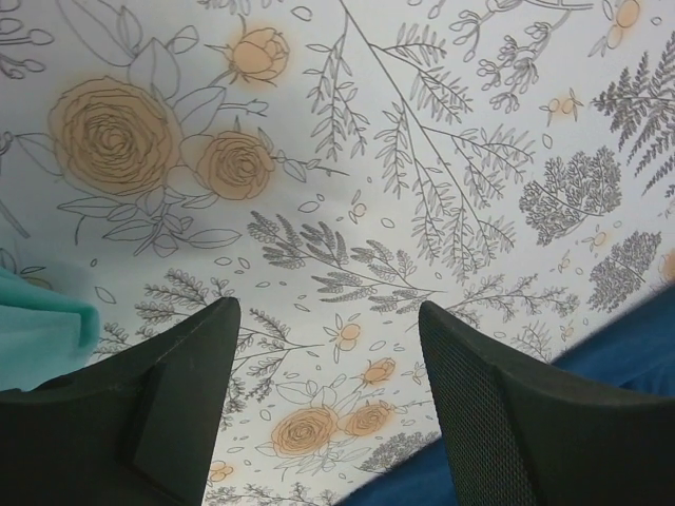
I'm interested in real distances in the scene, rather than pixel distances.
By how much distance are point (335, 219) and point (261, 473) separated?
0.537 feet

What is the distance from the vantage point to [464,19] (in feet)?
0.519

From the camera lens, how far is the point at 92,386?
70 millimetres

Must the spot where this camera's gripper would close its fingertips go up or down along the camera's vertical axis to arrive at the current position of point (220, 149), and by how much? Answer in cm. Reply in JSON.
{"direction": "up", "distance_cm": 5.7}

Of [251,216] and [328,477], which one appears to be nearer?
[251,216]

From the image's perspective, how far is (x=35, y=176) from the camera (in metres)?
0.135

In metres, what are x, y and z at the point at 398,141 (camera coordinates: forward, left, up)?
(0.173, -0.029, 0.048)

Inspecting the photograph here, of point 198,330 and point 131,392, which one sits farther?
point 198,330

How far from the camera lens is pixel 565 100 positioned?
19.2cm

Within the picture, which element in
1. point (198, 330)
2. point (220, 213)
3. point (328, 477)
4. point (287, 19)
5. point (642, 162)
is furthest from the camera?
point (328, 477)

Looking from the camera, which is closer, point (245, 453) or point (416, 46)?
point (416, 46)

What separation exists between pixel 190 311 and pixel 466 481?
126mm

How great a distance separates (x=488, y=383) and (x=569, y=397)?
0.023m

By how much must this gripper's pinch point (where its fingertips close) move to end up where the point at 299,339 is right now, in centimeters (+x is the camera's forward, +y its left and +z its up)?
(5.6, 1.4, -2.3)

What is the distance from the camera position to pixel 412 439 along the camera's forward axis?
0.279m

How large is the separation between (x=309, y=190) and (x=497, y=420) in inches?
4.56

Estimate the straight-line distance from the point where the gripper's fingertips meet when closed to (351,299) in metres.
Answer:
0.057

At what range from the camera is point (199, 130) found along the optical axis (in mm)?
145

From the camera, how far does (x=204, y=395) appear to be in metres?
0.111

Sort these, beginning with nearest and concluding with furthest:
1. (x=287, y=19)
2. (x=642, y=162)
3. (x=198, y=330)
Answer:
1. (x=198, y=330)
2. (x=287, y=19)
3. (x=642, y=162)

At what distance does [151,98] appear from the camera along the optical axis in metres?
0.136

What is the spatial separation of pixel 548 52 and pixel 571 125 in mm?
40

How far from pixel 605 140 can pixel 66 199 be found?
9.76 inches

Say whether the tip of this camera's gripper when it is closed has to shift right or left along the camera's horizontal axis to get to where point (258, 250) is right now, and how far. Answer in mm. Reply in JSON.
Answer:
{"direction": "left", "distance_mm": 28}

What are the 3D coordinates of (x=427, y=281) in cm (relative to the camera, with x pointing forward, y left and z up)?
(21.6, -5.1, -1.3)

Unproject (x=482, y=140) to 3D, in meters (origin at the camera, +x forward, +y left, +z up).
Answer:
(0.187, -0.070, 0.053)

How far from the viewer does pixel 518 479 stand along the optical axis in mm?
71
